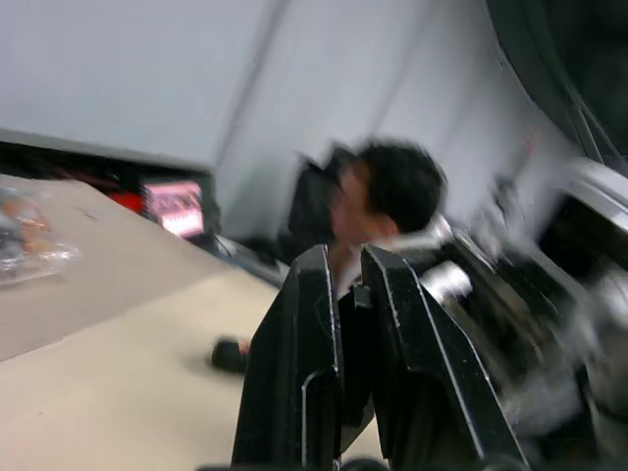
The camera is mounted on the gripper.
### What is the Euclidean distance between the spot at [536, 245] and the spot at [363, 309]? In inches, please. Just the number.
5.1

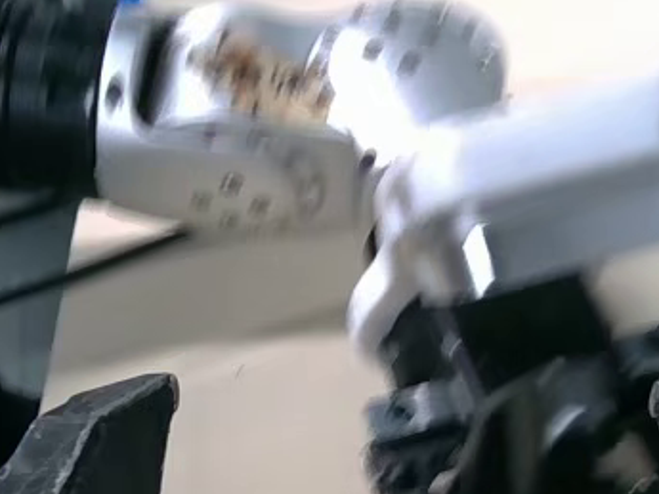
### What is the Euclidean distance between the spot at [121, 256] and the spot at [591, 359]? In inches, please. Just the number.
7.2

